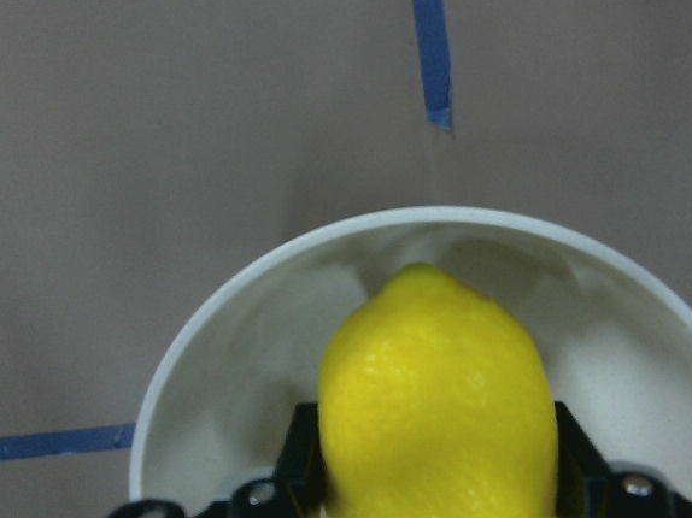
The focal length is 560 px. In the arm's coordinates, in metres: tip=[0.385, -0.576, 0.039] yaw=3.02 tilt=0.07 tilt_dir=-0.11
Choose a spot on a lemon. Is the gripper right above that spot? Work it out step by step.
Lemon: pixel (434, 396)
Where the gripper would land: (429, 430)
Offset right in the image ≈ 0.001 m
Offset up in the image ≈ 0.022 m
Image right, in the arm's axes = (cos(yaw), sin(yaw)) = (cos(3.02), sin(3.02)) = (-0.993, 0.121)
Image up, in the arm's axes = (-sin(yaw), cos(yaw)) = (-0.121, -0.993)
Move = offset right * image right + offset up * image up = 0.001 * (-0.993, 0.121) + 0.022 * (-0.121, -0.993) = (-0.004, -0.022) m
Goal = tip + move = (0.385, -0.576) + (-0.004, -0.022) = (0.381, -0.598) m
Length of the move = sqrt((-0.004)^2 + (-0.022)^2) = 0.022 m
Lined up (within 0.02 m)? 0.022 >= 0.02, so no
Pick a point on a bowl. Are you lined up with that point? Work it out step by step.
Bowl: pixel (240, 302)
Where the gripper would land: (429, 430)
Offset right in the image ≈ -0.058 m
Offset up in the image ≈ 0.034 m
Image right, in the arm's axes = (cos(yaw), sin(yaw)) = (cos(3.02), sin(3.02)) = (-0.993, 0.121)
Image up, in the arm's axes = (-sin(yaw), cos(yaw)) = (-0.121, -0.993)
Move = offset right * image right + offset up * image up = -0.058 * (-0.993, 0.121) + 0.034 * (-0.121, -0.993) = (0.053, -0.041) m
Goal = tip + move = (0.385, -0.576) + (0.053, -0.041) = (0.438, -0.617) m
Length of the move = sqrt(0.053^2 + (-0.041)^2) = 0.067 m
Lined up (within 0.02 m)? 0.067 >= 0.02, so no
